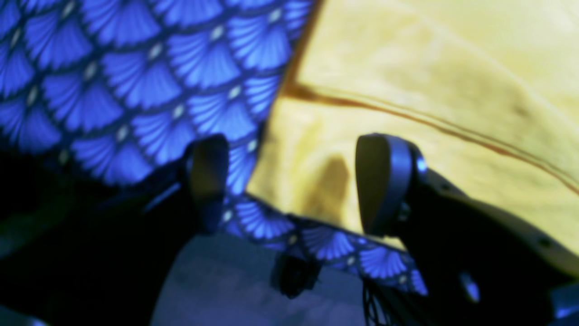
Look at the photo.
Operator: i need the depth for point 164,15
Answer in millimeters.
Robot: 110 millimeters
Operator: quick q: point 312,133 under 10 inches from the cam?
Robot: yep
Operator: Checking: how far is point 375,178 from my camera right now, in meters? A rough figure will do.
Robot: 0.09 meters
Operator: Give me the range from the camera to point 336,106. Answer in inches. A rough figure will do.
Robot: 5 inches
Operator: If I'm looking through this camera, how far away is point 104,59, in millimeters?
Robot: 109 millimeters
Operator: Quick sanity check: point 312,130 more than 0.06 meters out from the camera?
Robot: yep
